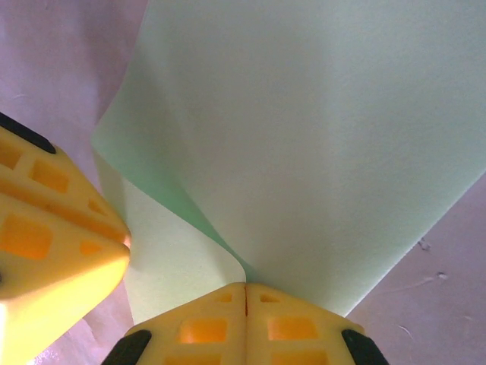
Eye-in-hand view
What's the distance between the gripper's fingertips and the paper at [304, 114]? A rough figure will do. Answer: About 0.06 metres.
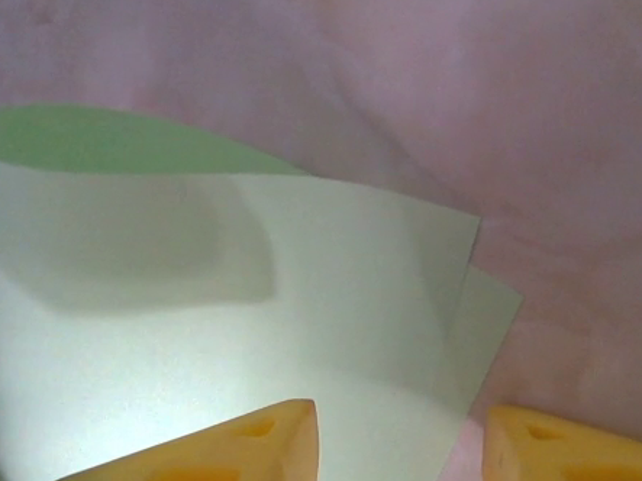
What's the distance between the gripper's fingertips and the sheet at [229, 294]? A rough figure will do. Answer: About 0.04 metres.
